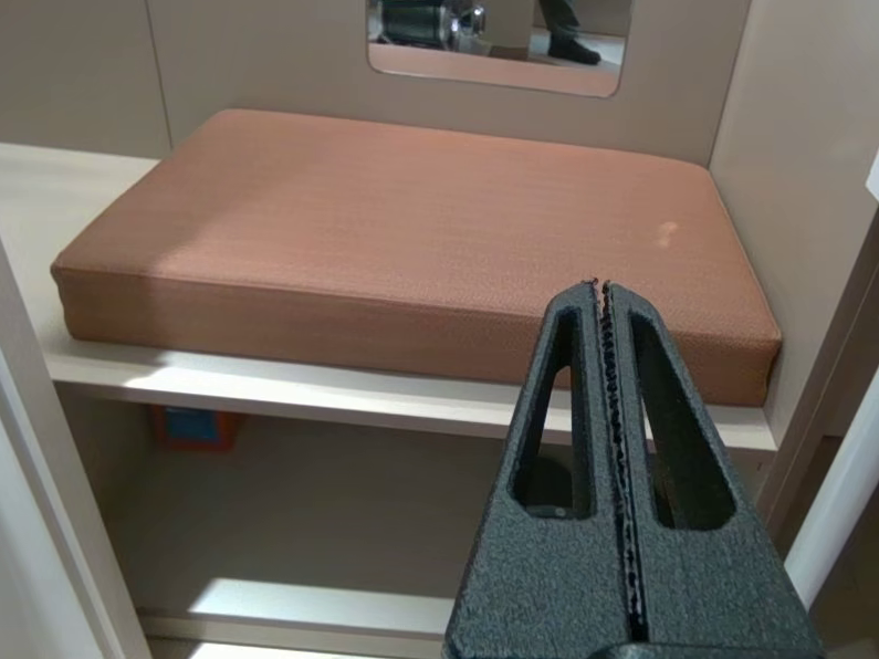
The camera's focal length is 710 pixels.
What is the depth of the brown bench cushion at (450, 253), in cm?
71.1
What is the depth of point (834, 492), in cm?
60.7
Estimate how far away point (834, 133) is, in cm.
61.1
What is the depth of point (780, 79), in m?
0.759
